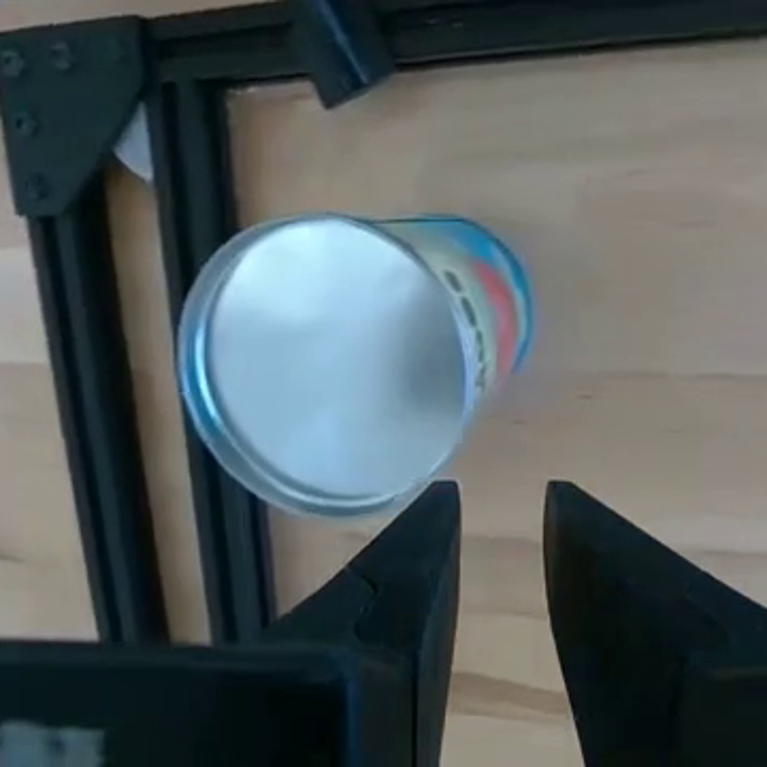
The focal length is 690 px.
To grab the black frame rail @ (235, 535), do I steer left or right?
left
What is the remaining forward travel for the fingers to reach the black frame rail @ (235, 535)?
13.8 cm
